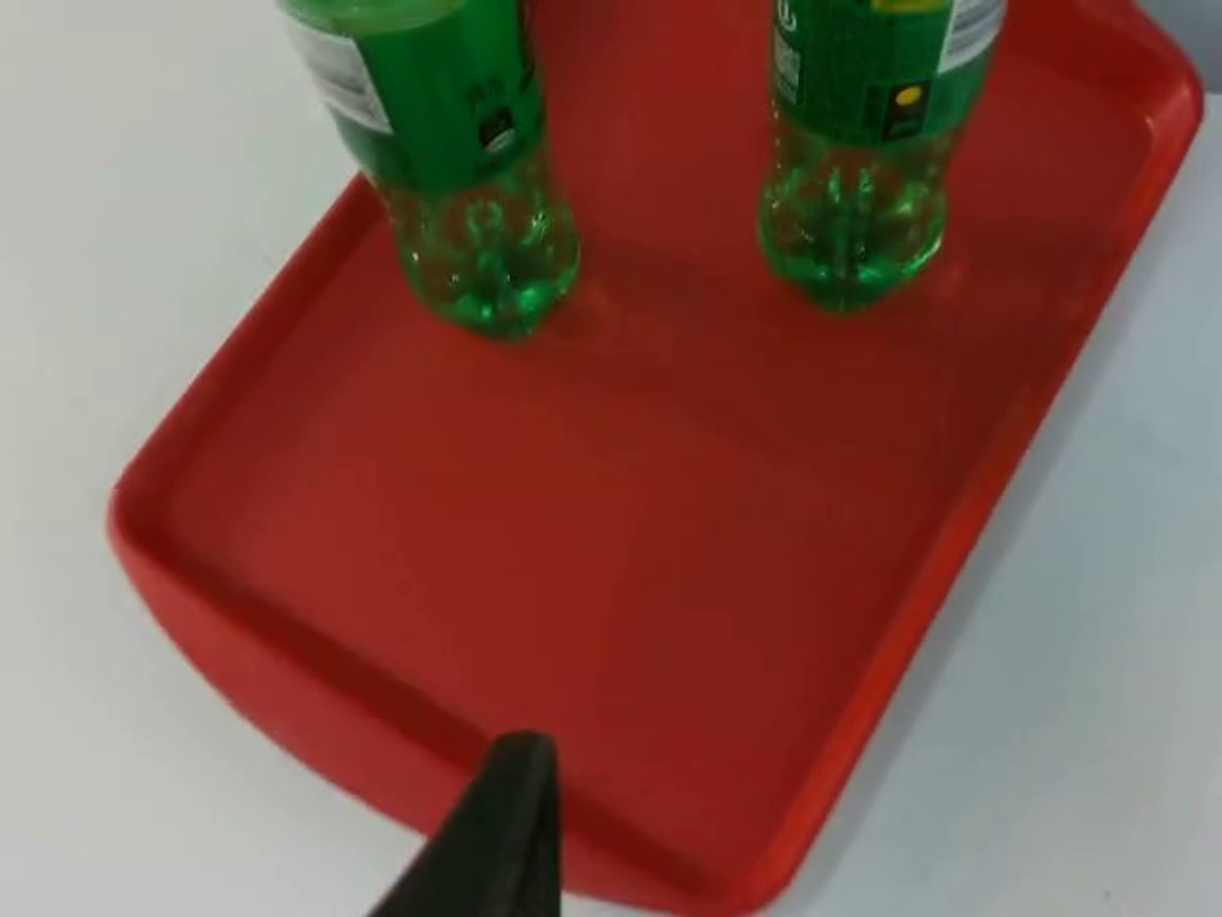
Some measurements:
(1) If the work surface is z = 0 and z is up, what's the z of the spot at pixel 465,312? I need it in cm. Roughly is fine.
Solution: 2 centimeters
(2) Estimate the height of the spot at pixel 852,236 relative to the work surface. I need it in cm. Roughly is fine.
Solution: 5 centimeters
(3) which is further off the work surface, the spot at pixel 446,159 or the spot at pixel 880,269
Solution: The spot at pixel 446,159
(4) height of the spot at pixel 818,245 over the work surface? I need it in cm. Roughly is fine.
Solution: 4 centimeters
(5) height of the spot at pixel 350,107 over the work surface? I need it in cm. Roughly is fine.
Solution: 13 centimeters
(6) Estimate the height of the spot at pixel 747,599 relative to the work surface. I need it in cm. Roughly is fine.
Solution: 0 centimeters
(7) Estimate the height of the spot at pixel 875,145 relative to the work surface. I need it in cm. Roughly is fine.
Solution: 10 centimeters
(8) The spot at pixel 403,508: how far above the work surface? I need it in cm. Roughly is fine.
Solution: 0 centimeters
